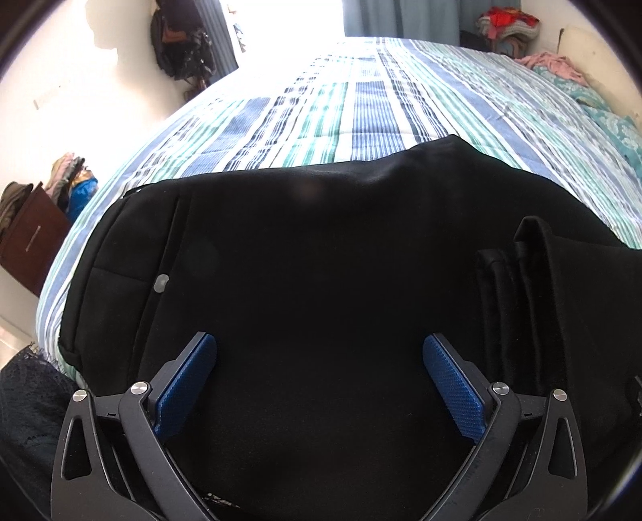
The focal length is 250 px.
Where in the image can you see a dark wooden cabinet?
[28,241]

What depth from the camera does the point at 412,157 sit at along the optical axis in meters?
0.15

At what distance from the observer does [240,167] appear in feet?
0.79

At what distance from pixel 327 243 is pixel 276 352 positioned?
5.9 centimetres

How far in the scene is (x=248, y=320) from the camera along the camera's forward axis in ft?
0.37

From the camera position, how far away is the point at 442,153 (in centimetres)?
14.7

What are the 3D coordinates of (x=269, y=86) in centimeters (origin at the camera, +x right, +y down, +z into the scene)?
(-10.9, -39.8, 43.6)

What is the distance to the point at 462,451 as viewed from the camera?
7.2cm

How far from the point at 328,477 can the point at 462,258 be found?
0.397ft

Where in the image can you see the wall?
[137,67]

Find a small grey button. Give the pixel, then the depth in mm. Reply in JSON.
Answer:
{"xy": [161, 283], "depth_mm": 121}

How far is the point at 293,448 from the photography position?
8.1 centimetres

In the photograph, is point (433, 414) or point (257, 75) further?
point (257, 75)

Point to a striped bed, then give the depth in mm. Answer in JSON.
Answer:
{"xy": [361, 108], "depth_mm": 291}

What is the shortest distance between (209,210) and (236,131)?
0.25 m

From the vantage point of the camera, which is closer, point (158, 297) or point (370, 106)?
point (158, 297)

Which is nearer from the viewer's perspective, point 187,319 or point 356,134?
point 187,319

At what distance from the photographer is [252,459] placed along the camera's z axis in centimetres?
7.8

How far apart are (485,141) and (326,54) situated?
2.402ft

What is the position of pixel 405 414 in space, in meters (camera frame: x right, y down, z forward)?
(0.036, 0.062, 0.085)

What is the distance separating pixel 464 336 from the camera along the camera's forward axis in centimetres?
9.5
